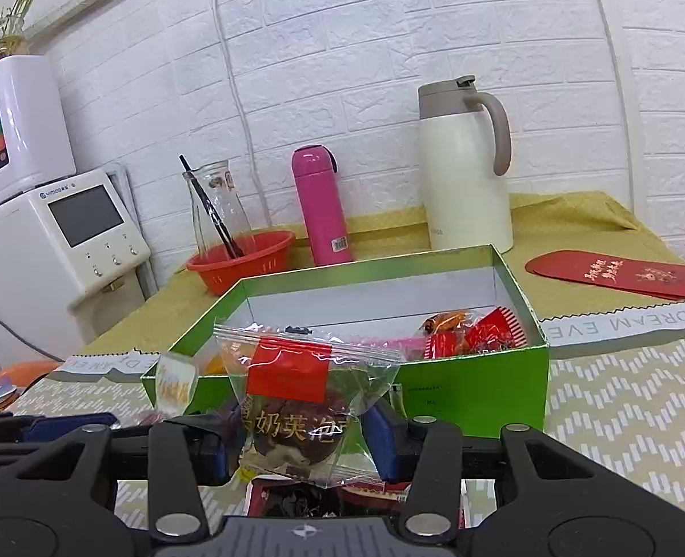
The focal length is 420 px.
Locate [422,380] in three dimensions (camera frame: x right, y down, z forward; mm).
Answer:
(47, 58, 238)

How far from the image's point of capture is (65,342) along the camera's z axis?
0.69 meters

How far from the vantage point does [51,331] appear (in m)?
0.69

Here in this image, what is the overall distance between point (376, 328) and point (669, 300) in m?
0.32

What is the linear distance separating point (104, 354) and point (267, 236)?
346 millimetres

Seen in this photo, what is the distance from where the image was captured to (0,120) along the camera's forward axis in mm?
569

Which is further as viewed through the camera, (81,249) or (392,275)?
(81,249)

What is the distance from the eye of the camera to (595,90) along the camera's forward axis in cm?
57.2

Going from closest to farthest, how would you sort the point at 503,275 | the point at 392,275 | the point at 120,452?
1. the point at 120,452
2. the point at 503,275
3. the point at 392,275

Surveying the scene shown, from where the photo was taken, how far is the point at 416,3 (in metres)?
0.59

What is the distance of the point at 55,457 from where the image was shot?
0.07 meters

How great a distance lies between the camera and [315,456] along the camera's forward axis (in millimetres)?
123

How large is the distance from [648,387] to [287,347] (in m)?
0.28

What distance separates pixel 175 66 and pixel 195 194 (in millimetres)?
297

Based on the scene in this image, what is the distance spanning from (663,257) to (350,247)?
0.50 m

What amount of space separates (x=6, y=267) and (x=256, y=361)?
826 millimetres

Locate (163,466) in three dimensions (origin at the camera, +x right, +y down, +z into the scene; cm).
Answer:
(-3.2, 3.4, 6.8)

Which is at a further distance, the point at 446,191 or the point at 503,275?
the point at 446,191

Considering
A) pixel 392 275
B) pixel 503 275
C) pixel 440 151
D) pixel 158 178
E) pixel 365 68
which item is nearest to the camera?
pixel 503 275

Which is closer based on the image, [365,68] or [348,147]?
[365,68]

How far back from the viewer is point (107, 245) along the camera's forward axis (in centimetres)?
71.9

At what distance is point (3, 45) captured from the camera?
1.858 ft

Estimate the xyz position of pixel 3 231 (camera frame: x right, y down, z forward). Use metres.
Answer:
(-0.645, -0.098, 0.624)
